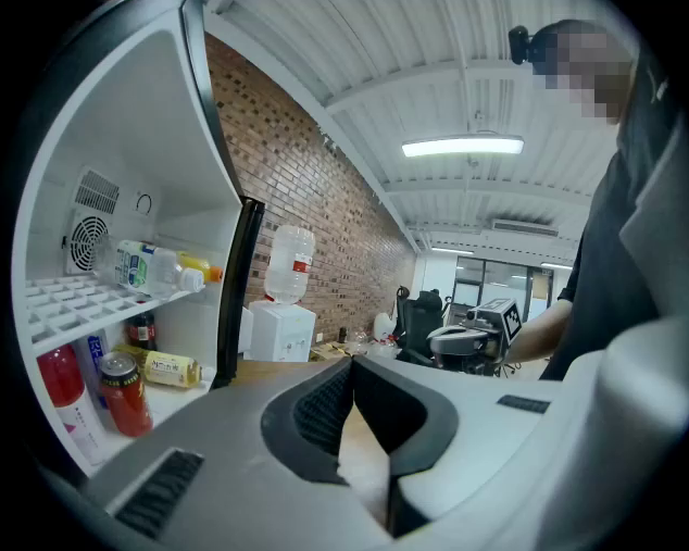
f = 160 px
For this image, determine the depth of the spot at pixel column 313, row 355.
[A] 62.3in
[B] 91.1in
A
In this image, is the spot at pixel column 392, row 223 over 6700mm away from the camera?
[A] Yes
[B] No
B
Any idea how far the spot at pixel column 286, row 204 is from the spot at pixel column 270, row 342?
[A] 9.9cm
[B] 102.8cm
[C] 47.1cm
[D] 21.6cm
B
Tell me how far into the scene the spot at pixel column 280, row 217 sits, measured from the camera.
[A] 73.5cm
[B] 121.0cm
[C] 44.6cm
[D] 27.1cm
B
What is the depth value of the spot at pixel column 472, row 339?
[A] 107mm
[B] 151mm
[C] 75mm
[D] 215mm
D
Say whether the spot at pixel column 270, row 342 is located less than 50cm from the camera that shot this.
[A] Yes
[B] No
B
